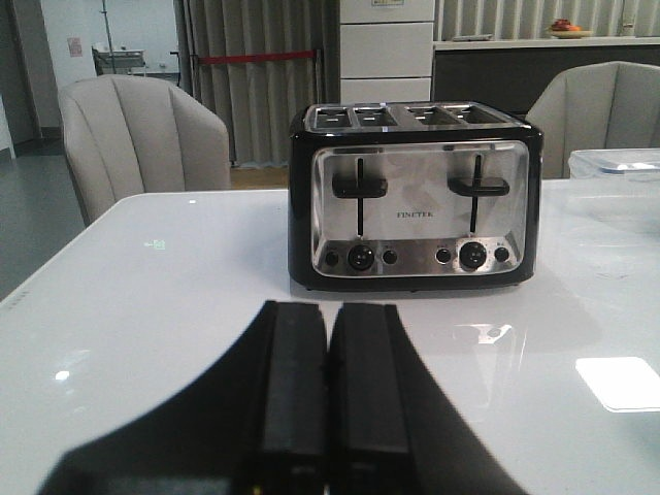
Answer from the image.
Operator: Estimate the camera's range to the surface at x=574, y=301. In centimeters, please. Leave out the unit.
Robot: 52
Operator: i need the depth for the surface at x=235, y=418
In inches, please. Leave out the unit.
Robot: 3
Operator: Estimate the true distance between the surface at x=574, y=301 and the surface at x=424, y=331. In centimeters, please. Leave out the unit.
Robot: 17
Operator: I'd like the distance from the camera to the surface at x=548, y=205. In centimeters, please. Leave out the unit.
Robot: 81
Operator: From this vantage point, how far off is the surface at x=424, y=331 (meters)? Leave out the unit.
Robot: 0.47
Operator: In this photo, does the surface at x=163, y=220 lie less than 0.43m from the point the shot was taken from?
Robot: No.
